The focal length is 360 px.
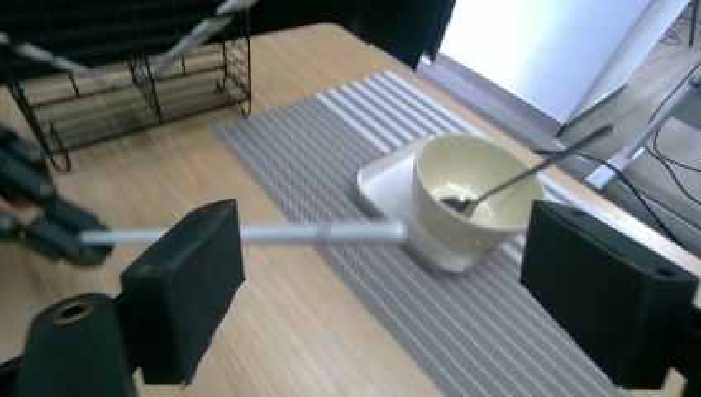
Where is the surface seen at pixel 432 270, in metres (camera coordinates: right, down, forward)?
(0.075, 0.066, 0.326)

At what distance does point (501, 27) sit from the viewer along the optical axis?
5.387 feet

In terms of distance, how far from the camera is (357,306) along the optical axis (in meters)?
0.29

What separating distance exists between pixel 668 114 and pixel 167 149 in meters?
1.77

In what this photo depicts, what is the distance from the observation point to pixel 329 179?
38.5 cm

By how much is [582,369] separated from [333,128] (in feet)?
1.13

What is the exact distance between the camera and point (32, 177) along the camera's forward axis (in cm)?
20.5

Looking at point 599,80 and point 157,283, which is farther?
point 599,80

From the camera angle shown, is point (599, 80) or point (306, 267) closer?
point (306, 267)

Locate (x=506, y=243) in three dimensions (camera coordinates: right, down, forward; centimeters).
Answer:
(15.8, 4.7, 35.9)

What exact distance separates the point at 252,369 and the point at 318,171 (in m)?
0.21

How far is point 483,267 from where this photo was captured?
33.7 centimetres

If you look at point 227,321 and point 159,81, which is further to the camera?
point 159,81

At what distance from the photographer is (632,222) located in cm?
40.9

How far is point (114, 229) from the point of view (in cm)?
30.8

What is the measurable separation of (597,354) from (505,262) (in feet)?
0.96

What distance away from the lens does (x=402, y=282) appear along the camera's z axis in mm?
313

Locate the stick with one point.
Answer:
(314, 232)
